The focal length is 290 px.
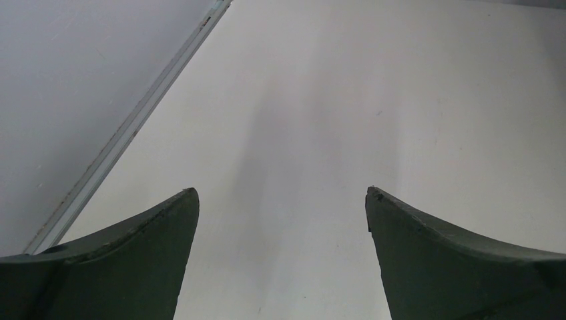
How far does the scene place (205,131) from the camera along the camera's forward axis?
298mm

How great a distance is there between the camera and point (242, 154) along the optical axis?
0.280 metres

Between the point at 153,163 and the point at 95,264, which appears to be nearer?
the point at 95,264

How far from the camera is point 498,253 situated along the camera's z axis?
6.6 cm

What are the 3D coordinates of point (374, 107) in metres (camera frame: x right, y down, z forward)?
(0.096, -0.057, 0.305)

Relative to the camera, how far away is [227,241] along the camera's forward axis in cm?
23.3

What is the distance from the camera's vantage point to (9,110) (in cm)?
24.0

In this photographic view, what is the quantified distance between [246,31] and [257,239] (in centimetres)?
29.1

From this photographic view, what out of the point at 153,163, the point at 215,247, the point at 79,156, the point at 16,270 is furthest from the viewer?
the point at 79,156

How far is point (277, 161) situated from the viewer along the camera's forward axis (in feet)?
0.899

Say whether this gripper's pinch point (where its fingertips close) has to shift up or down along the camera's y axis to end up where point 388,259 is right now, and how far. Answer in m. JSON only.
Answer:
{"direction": "down", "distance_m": 0.023}

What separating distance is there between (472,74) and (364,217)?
0.225 metres

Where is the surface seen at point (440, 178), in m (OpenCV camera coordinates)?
(0.140, 0.015, 0.256)

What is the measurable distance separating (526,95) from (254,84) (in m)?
0.297

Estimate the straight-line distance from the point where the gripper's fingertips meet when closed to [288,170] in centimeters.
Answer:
11.9

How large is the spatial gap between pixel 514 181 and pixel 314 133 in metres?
0.183

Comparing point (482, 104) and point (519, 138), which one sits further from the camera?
point (482, 104)

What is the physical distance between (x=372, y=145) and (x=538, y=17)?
0.324m

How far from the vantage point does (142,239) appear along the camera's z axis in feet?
0.290

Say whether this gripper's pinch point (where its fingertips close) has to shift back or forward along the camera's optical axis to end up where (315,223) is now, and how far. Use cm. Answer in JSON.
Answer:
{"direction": "forward", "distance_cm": 8.9}

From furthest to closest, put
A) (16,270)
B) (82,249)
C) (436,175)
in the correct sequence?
(436,175), (82,249), (16,270)

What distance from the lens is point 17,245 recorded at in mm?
263

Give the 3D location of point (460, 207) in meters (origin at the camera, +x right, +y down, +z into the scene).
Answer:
(0.149, 0.039, 0.240)

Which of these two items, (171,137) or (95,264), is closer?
(95,264)

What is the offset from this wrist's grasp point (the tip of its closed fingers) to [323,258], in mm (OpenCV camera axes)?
(32, 58, 73)

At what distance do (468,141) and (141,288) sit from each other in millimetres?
297

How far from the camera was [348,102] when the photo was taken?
31.1 cm
